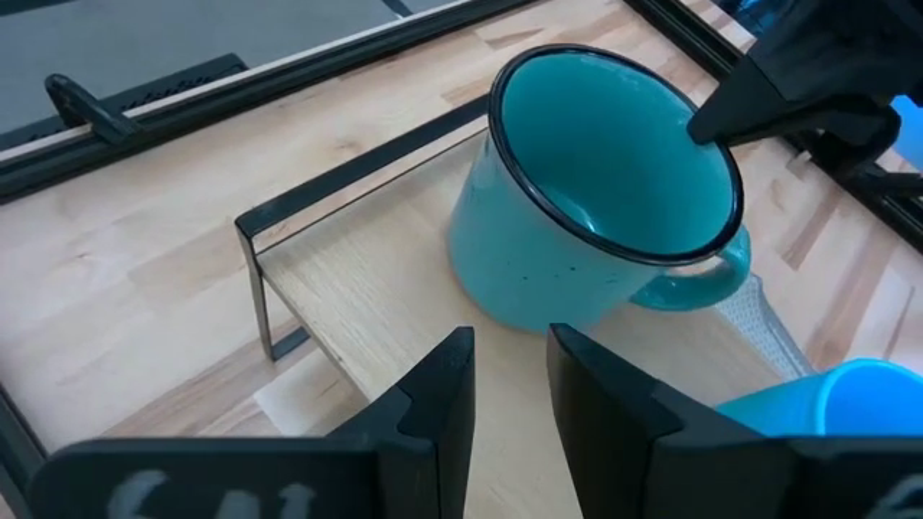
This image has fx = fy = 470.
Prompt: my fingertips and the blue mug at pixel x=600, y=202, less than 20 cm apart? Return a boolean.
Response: True

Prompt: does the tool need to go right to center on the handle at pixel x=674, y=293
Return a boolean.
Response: True

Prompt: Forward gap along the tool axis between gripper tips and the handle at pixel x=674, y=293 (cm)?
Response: Approximately 11 cm

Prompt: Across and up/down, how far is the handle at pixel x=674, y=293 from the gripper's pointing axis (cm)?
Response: Right 9 cm, then down 4 cm

